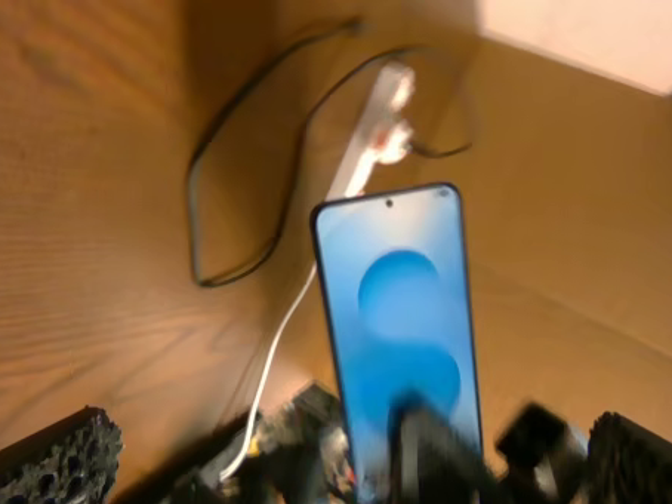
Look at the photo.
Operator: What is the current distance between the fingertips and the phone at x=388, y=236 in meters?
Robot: 0.143m
